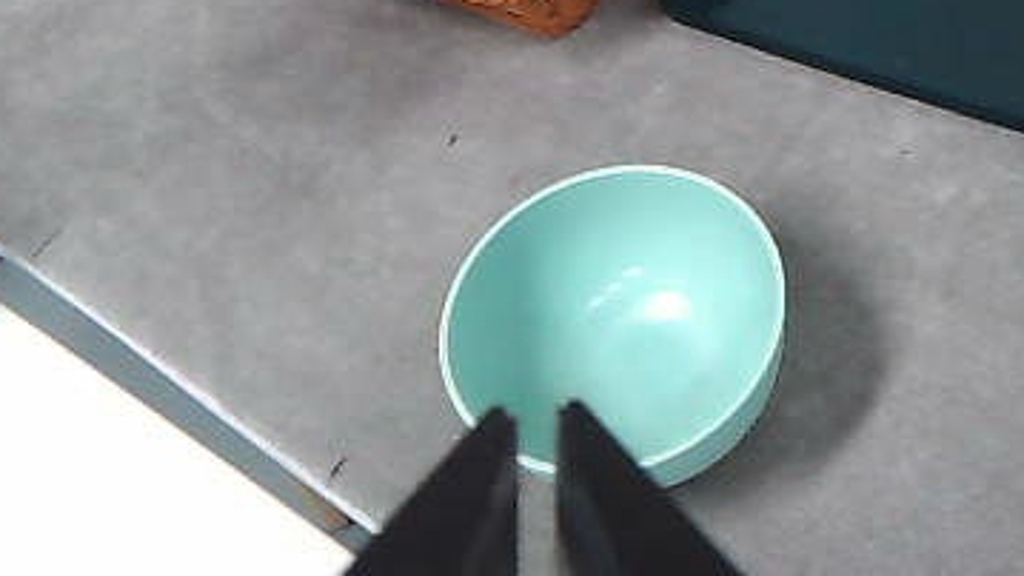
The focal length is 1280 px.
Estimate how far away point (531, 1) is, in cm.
55.4
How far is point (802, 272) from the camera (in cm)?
47.8
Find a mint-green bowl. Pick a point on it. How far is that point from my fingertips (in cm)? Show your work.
Where the fingertips would meet: at (540, 447), depth: about 12.3 cm
Mint-green bowl: at (626, 292), depth: about 48.3 cm
Forward = object depth - fingertip depth = 48.3 - 12.3 = 36.0 cm
Right of the fingertips: about 3.5 cm
Down from the fingertips: about 2.8 cm
Total distance = sqrt(forward^2 + right^2 + down^2) = sqrt(36.0^2 + 3.5^2 + 2.8^2) = 36.3 cm
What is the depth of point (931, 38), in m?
0.52
